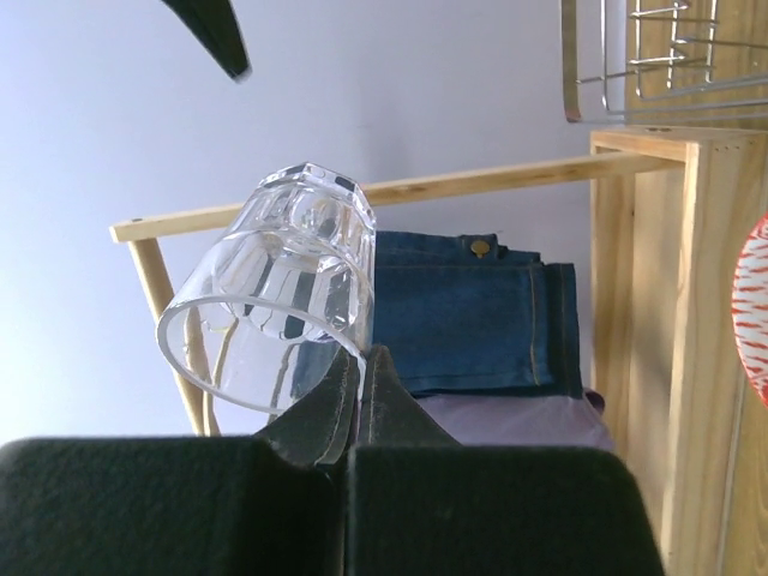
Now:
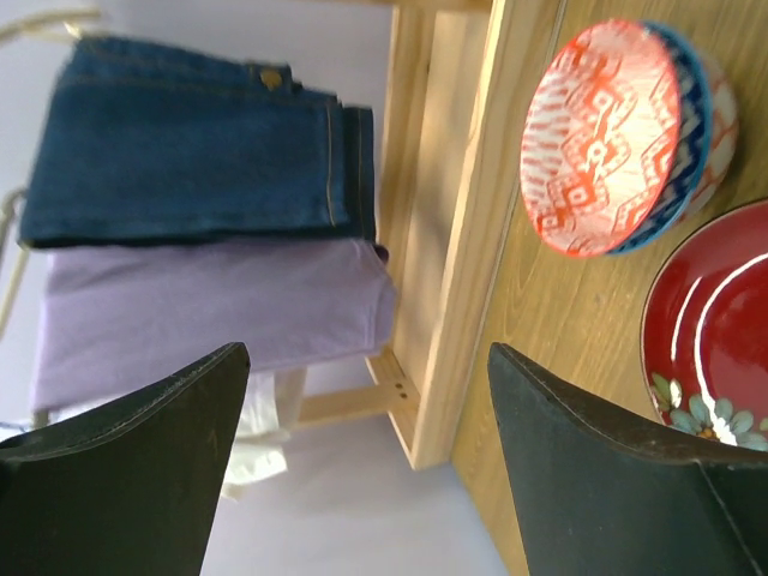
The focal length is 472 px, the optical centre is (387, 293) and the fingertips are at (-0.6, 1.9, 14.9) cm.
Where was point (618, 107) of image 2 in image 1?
out of view
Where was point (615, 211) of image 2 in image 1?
out of view
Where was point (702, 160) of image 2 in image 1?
out of view
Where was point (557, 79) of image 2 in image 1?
[761, 245]
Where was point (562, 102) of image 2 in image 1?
out of view
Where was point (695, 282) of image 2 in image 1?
out of view
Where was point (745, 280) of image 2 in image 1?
out of view
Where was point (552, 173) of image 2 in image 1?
out of view
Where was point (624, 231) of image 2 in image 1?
out of view
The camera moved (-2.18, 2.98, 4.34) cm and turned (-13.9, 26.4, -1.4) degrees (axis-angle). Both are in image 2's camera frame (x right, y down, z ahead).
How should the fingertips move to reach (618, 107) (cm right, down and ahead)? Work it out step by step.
Same point in image 1: out of view, so can't triangulate
Depth ≈ 27.2 cm
Right of the camera ≈ 13.5 cm
Down from the camera ≈ -10.9 cm
Offset = (right, down, depth) − fingertips = (13.5, -10.9, 27.2) − (-0.6, 1.9, 14.9) = (14.1, -12.8, 12.3) cm
Is that point where the fingertips would close? no
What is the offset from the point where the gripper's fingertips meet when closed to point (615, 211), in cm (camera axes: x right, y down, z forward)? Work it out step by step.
Same point in image 1: out of view, so can't triangulate
Depth ≈ 27.7 cm
Right of the camera = (x − centre x) × depth ÷ focal length = (615 − 387) × 27.7 ÷ 472 = 13.4 cm
Down from the camera = (y − centre y) × depth ÷ focal length = (211 − 293) × 27.7 ÷ 472 = -4.8 cm
Offset = (right, down, depth) − fingertips = (13.4, -4.8, 27.7) − (-0.6, 1.9, 14.9) = (14.0, -6.7, 12.8) cm
Is that point where the fingertips would close? no
